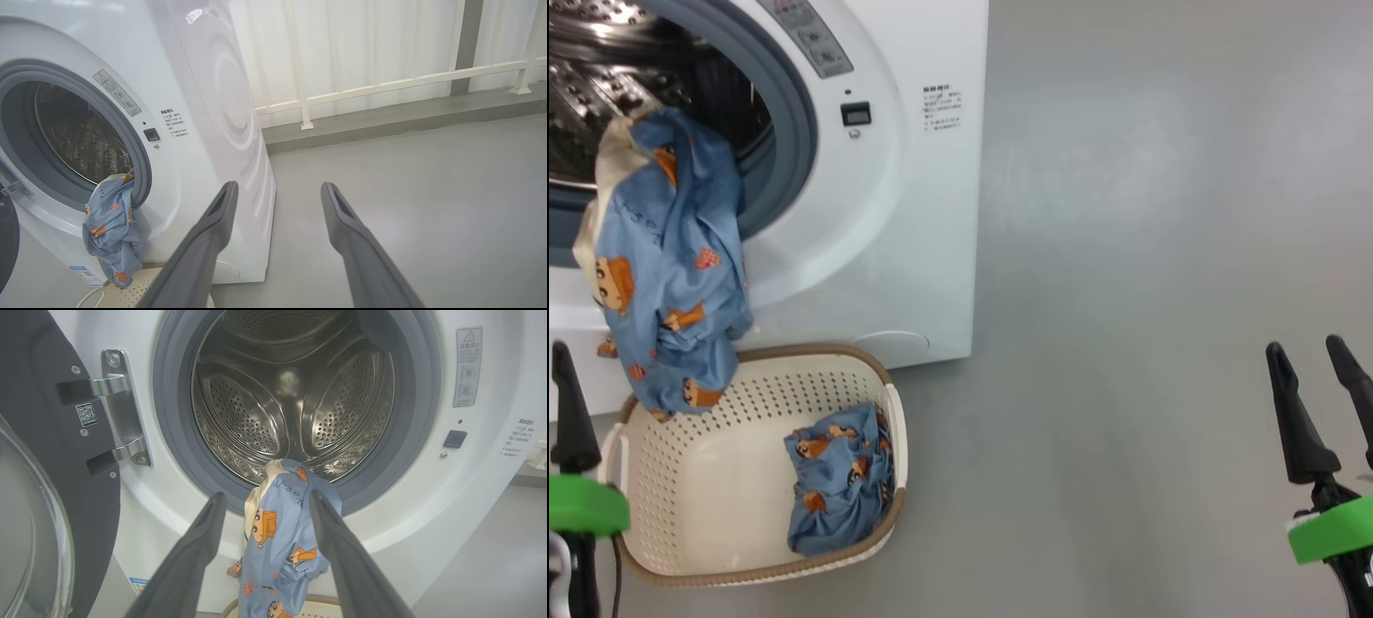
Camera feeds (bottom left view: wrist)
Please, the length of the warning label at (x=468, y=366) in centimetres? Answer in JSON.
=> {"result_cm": 8.3}
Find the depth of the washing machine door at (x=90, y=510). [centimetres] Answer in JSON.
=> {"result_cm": 22.5}
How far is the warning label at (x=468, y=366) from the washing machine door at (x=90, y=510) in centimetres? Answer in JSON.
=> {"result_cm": 44.3}
